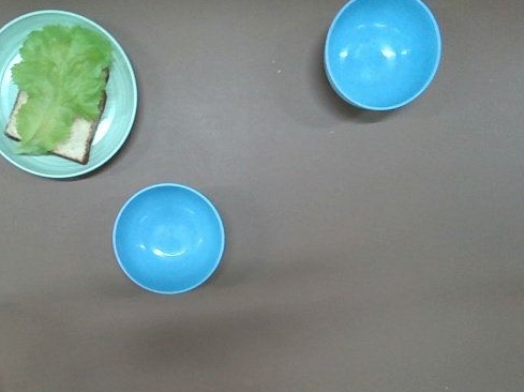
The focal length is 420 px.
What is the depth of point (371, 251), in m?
0.557
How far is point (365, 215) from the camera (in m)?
0.551
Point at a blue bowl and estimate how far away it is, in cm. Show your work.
Pixel: (383, 47)
Endpoints: (325, 49), (440, 49)
Span in the image = 440 - 325 = 115 px
Physical span ≈ 13.1 cm
Distance from the camera = focal length · physical span / span in the image = 420 · 13.1 / 115 = 47.8 cm
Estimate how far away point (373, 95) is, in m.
0.517
